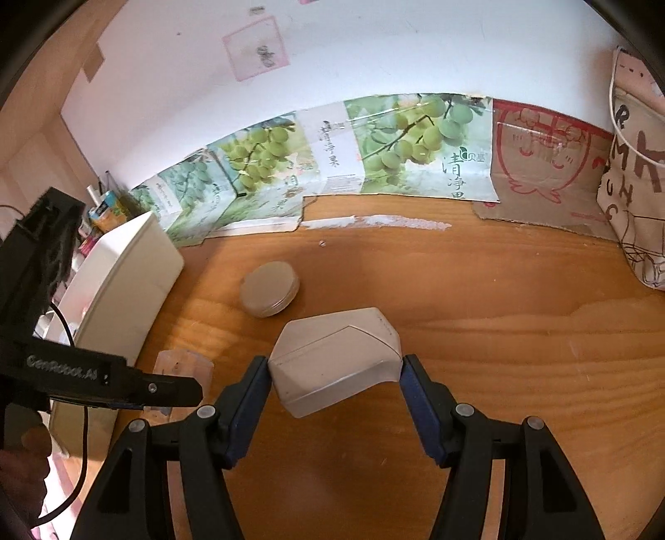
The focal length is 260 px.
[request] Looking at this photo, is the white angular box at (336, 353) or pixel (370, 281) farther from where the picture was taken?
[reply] pixel (370, 281)
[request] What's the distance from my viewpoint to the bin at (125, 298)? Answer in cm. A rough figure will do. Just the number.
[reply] 21
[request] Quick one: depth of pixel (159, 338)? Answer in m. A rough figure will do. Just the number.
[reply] 0.23
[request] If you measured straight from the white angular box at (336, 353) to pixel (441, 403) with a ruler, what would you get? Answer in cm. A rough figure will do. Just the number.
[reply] 5
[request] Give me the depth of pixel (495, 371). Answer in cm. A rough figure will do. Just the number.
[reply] 14
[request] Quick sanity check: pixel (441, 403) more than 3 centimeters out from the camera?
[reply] yes
